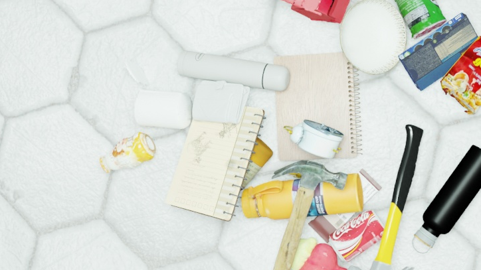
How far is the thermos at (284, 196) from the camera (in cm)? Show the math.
Opposite edges: (241, 203), (363, 192)
Real size parallel to the image plane: about 23.9 cm
Apparent size = sqrt((363 - 241)^2 + (203 - 192)^2) = 122 px
Focal length: about 610 px
Depth = focal length * real size / apparent size = 610 * 23.9 / 122 = 119.5 cm
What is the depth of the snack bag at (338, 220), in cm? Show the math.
Opposite edges: (373, 177), (317, 233)
Real size parallel to the image plane: about 15.8 cm
Apparent size = sqrt((373 - 317)^2 + (233 - 177)^2) = 79 px
Depth = focal length * real size / apparent size = 610 * 15.8 / 79 = 122.0 cm
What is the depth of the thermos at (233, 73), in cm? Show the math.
Opposite edges: (177, 62), (289, 80)
Real size parallel to the image plane: about 22.5 cm
Apparent size = sqrt((289 - 177)^2 + (80 - 62)^2) = 113 px
Depth = focal length * real size / apparent size = 610 * 22.5 / 113 = 121.5 cm
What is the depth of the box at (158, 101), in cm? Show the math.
Opposite edges: (125, 67), (191, 110)
Real size parallel to the image plane: about 15.9 cm
Apparent size = sqrt((191 - 125)^2 + (110 - 67)^2) = 79 px
Depth = focal length * real size / apparent size = 610 * 15.9 / 79 = 122.8 cm
